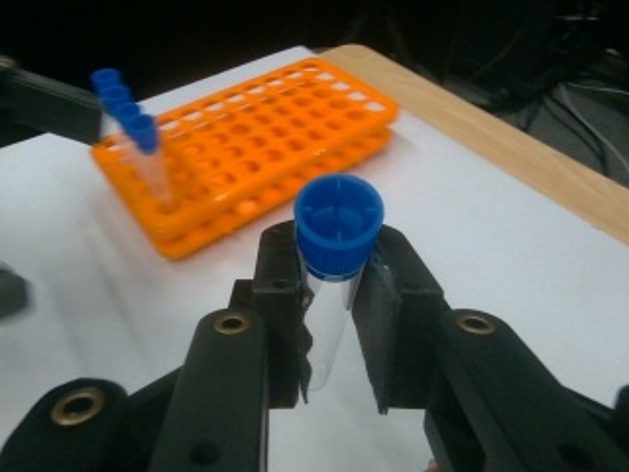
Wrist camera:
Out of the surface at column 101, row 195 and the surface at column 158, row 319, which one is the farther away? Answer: the surface at column 101, row 195
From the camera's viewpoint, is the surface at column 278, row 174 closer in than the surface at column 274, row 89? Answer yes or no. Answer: yes
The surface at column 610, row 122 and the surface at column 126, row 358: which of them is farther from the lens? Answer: the surface at column 610, row 122
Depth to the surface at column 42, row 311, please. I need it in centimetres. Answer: 28.6 cm
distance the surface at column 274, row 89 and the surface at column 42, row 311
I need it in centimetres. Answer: 26.6 cm
